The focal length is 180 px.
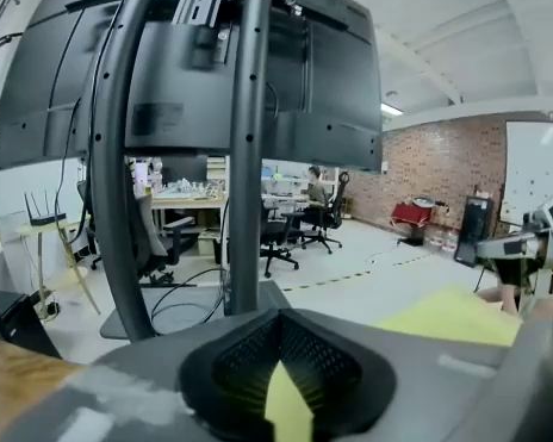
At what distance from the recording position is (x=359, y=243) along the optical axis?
9.566 ft

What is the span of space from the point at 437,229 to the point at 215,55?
3.71 meters

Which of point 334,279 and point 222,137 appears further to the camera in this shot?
point 334,279

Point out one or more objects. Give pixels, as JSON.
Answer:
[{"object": "cloth", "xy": [292, 439]}]

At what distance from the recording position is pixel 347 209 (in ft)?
17.01

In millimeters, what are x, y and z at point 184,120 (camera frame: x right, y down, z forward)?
(-165, -180, 276)

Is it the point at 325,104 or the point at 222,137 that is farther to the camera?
the point at 325,104

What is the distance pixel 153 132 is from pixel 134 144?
0.134ft

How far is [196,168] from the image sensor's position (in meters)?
2.21

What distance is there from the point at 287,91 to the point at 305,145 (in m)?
0.14

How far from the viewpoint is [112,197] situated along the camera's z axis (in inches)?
7.59

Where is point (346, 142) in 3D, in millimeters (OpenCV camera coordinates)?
(170, -190, 401)

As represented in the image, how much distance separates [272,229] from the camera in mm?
1773

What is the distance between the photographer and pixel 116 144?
18.4 cm

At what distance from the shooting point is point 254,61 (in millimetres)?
208

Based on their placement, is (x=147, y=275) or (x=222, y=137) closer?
(x=222, y=137)

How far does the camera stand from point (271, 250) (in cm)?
200.7

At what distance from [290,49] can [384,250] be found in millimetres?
2964
